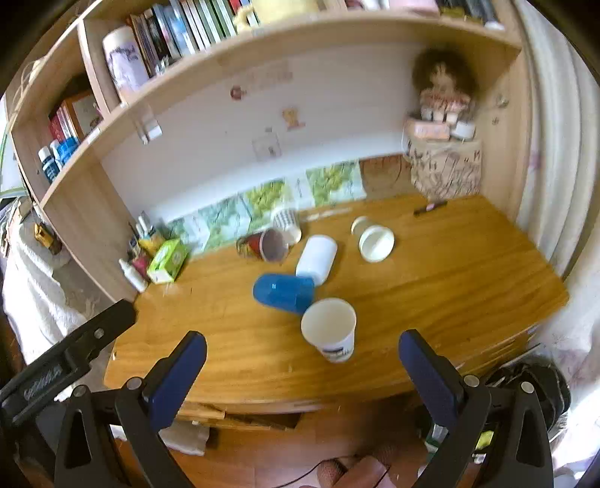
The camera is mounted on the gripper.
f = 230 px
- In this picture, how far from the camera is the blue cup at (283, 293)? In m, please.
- About 0.384 m
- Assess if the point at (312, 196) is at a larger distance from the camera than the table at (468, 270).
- Yes
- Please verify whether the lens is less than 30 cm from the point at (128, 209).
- No
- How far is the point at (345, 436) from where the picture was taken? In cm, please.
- About 76.3 cm
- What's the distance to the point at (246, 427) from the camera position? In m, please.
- About 0.652 m
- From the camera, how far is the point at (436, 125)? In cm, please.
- About 41.7 cm
